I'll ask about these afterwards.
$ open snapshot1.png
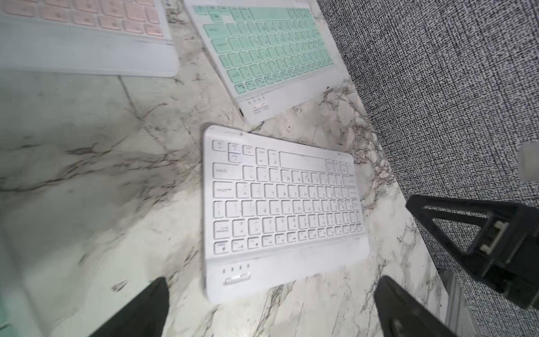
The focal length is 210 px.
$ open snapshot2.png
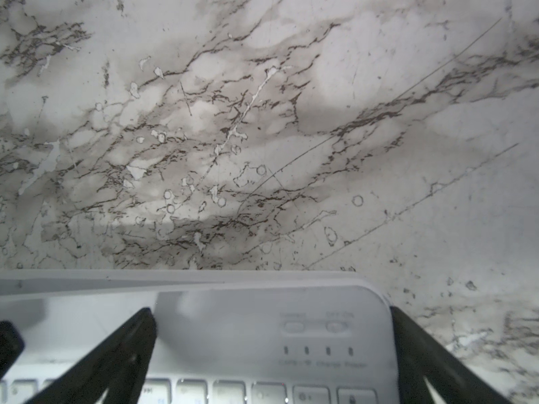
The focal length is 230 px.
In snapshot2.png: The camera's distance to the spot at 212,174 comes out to 13.8 centimeters.
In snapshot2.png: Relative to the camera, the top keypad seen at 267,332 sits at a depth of 8.6 centimeters.
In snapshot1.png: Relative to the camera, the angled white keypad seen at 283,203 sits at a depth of 24.0 centimeters.
